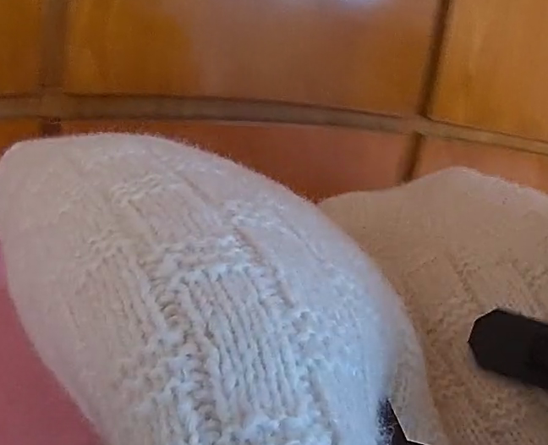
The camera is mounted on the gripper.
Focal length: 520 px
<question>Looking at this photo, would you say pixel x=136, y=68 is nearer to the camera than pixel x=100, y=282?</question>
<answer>no</answer>
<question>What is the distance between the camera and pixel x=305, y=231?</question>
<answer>around 126 mm</answer>
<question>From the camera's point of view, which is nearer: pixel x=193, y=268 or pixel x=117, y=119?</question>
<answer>pixel x=193, y=268</answer>
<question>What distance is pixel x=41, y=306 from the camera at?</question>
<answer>around 109 mm</answer>
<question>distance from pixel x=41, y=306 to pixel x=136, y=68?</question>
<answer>around 307 mm</answer>
